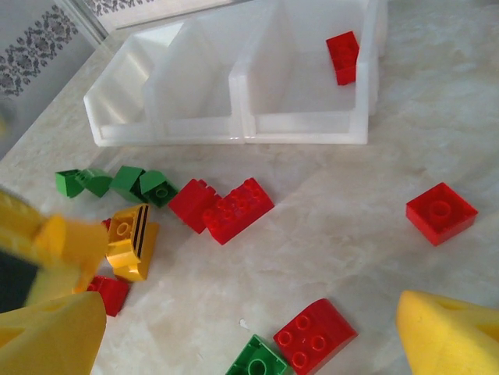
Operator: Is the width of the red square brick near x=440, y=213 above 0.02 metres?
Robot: Yes
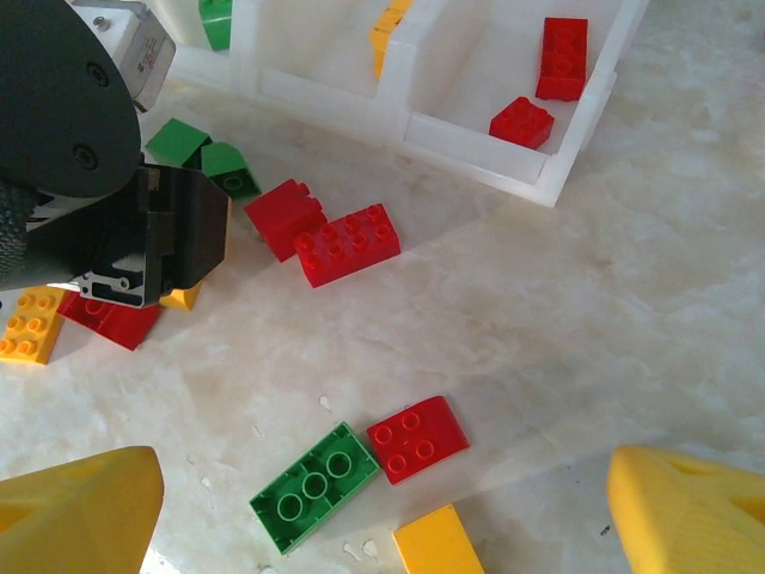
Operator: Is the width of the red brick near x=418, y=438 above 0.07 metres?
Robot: No
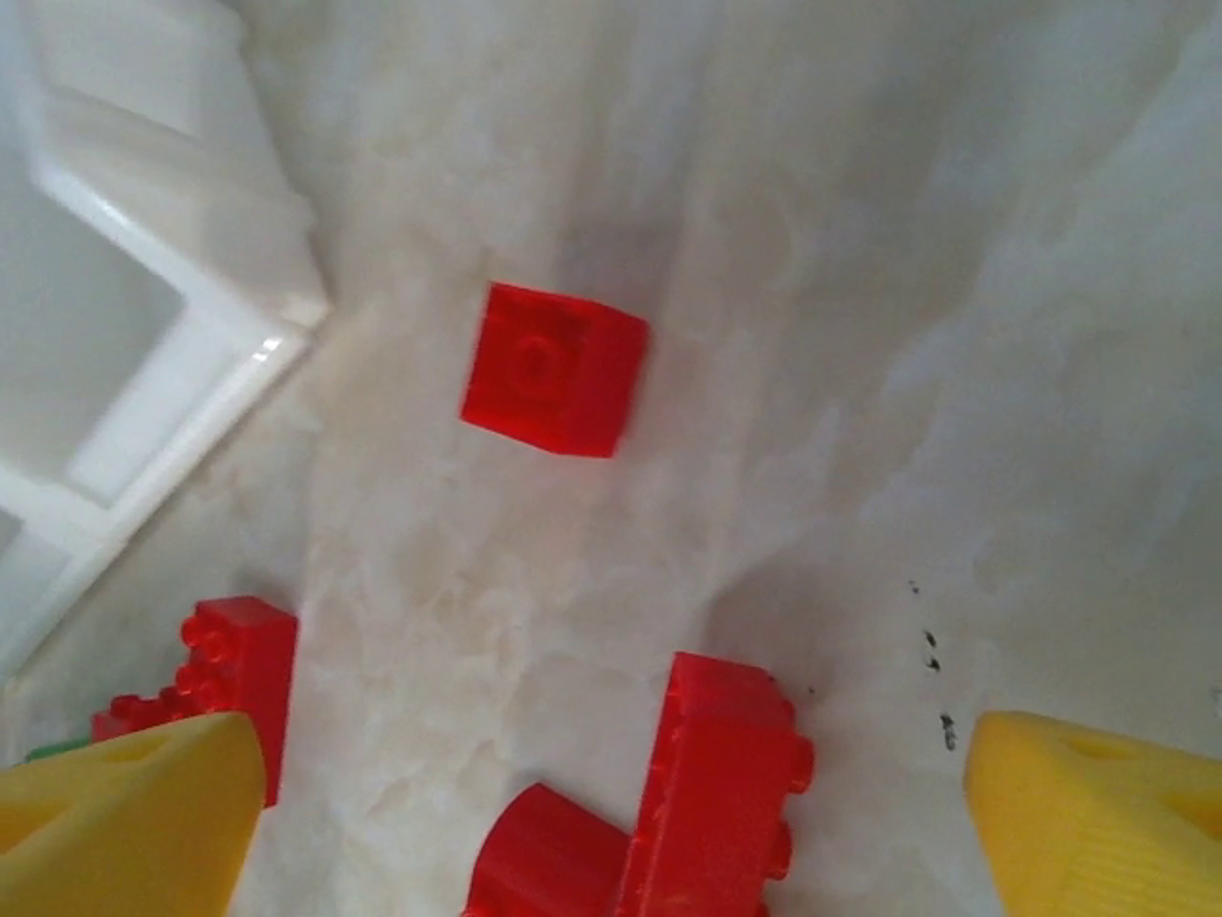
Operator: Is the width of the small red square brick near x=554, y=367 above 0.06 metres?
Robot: No
